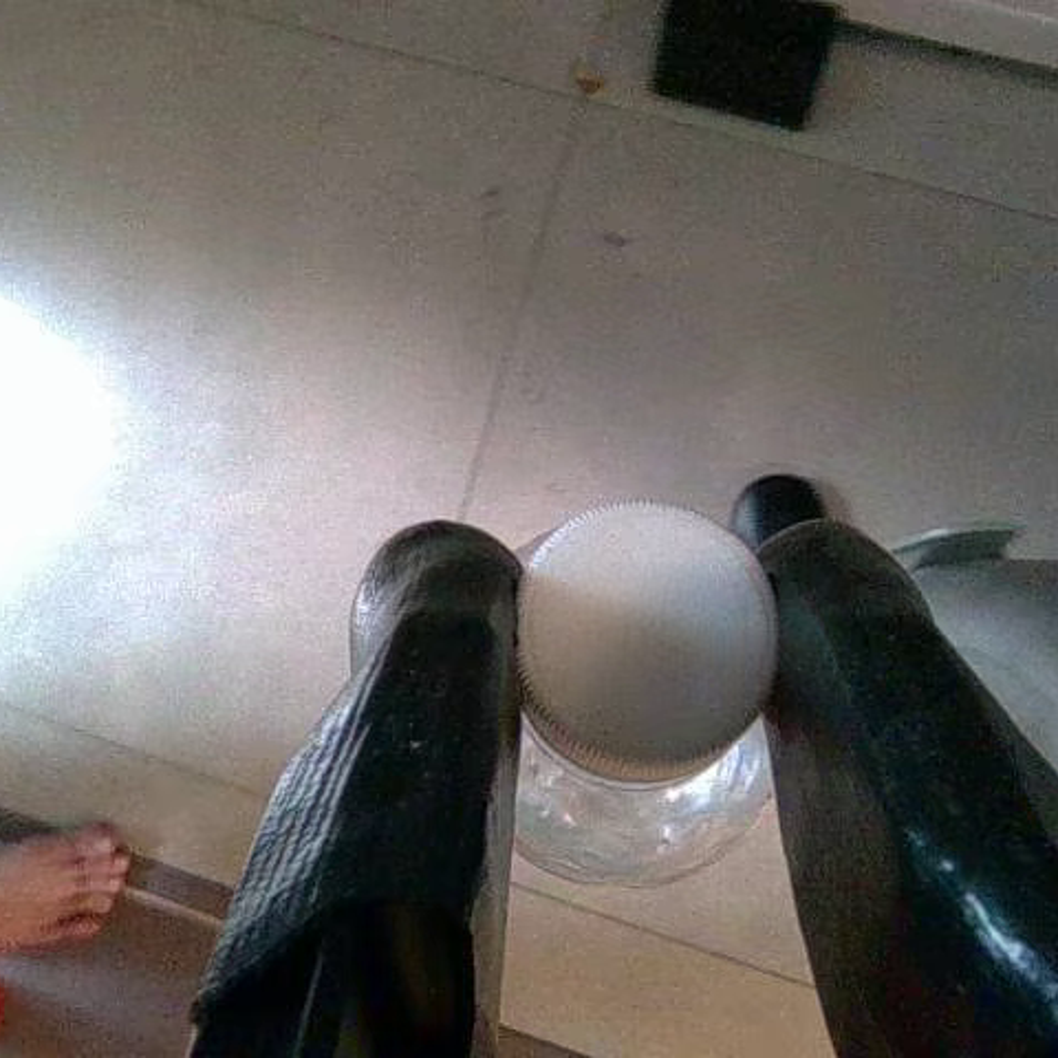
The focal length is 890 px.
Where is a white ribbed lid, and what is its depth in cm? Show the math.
Pixel: (644, 605)
Edge pixels: (648, 503), (648, 779)
Apparent span = 779 − 503 = 276 px
Physical span ≈ 2.8 cm
Distance from the camera = focal length × physical span ÷ apparent span = 890 × 2.8 ÷ 276 = 9.0 cm
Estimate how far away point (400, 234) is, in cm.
66.2
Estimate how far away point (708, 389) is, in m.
0.638
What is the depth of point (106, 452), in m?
0.705
